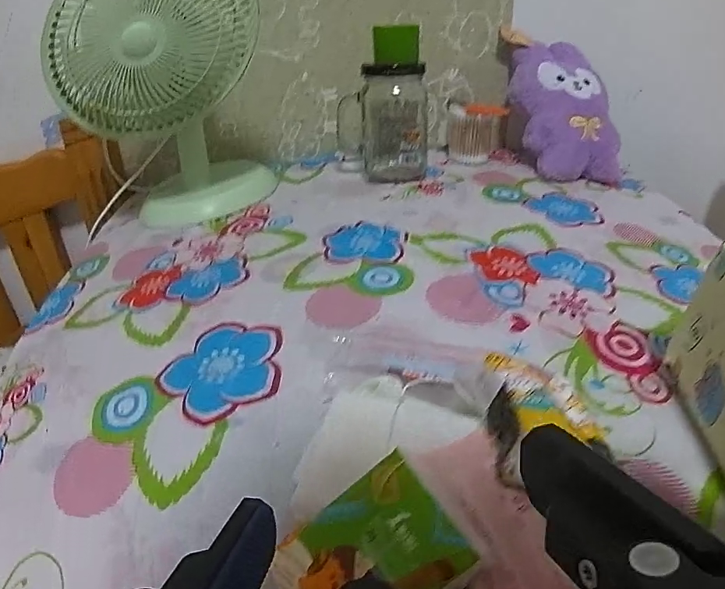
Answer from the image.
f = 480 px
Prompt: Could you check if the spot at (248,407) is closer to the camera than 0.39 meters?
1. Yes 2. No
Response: 1

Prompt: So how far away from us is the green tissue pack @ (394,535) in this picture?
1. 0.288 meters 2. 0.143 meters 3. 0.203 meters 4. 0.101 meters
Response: 2

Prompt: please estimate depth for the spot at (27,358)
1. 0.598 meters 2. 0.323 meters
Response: 2

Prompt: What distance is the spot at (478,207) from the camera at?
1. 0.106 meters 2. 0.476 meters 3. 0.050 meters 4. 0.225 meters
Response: 2

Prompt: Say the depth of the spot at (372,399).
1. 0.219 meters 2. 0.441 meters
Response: 1

